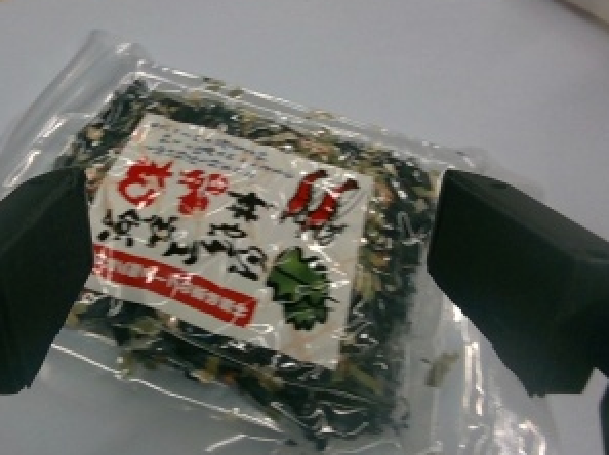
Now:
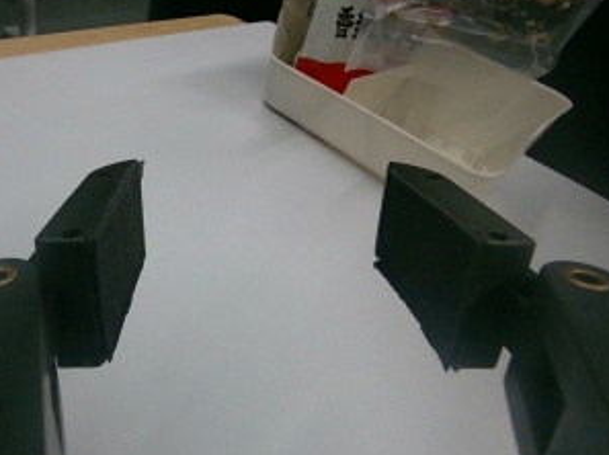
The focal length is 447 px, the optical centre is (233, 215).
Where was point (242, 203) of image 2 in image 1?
[493, 94]
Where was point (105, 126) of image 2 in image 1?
[332, 7]
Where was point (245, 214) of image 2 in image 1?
[497, 106]
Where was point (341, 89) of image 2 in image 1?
out of view
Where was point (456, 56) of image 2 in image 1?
out of view
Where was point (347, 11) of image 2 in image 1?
out of view
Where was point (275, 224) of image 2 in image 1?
[534, 119]
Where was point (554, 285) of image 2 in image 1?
on the gripper
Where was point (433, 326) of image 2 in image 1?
on the gripper
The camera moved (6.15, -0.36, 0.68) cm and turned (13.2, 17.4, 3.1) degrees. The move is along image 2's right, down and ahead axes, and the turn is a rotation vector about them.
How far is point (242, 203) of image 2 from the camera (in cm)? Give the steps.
In image 1: (493, 94)
Lens distortion: small
With the camera's turn undone = (493, 94) rotated by (-13.2, -17.4, -3.1) degrees = (325, 199)
Parallax in x = 325 − 242 = 83 px
Pixels from centre = 325 − 233 = 92 px
Depth = (focal length × move right − pixels from centre × move ahead) / parallax = (447 × 6.15 − 92 × 0.68) / 83 = (2749.05 − 62.56) / 83 = 2686.49 / 83 = 32.4 cm
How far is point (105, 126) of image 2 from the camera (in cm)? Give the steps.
In image 1: (332, 7)
Lens distortion: small
With the camera's turn undone = (332, 7) rotated by (-13.2, -17.4, -3.1) degrees = (184, 124)
Parallax in x = 184 − 105 = 79 px
Pixels from centre = 184 − 233 = -49 px
Depth = (focal length × move right − pixels from centre × move ahead) / parallax = (447 × 6.15 − (-49) × 0.68) / 79 = (2749.05 − (-33.32)) / 79 = 2782.37 / 79 = 35.2 cm
